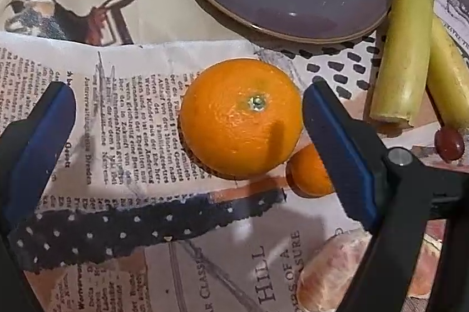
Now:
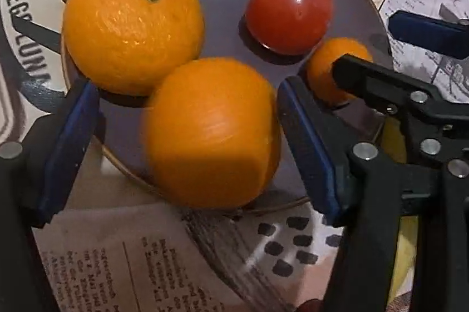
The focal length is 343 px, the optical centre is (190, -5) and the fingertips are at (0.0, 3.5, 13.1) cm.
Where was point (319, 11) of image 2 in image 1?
out of view
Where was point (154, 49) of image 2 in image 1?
out of view
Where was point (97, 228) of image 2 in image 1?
[195, 56]
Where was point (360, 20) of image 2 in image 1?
out of view
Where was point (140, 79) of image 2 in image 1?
out of view
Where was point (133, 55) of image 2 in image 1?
out of view
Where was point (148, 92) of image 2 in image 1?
out of view
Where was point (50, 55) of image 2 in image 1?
out of view
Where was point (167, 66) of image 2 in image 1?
out of view
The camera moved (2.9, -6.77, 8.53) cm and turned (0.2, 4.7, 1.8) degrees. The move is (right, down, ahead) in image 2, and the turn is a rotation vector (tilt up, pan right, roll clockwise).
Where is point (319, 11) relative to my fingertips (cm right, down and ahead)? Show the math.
Match in image 1: out of view, so can't triangulate
Estimated depth ≈ 17.3 cm
Right of the camera ≈ 6.8 cm
Down from the camera ≈ 0.9 cm
Offset = (right, down, depth) − fingertips = (6.8, 0.9, 17.3) − (0.0, 3.5, 13.1) = (6.8, -2.6, 4.2) cm
Would closing now pinch that exact spot? no
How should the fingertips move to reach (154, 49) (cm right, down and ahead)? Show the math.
Match in image 1: out of view, so can't triangulate
Estimated depth ≈ 13.7 cm
Right of the camera = (x − centre x) × depth / focal length = (154 − 190) × 13.7 / 343 = -1.4 cm
Down from the camera = (y − centre y) × depth / focal length = (49 − (-5)) × 13.7 / 343 = 2.2 cm
Offset = (right, down, depth) − fingertips = (-1.4, 2.2, 13.7) − (0.0, 3.5, 13.1) = (-1.4, -1.3, 0.6) cm
Would closing now pinch that exact spot? maybe
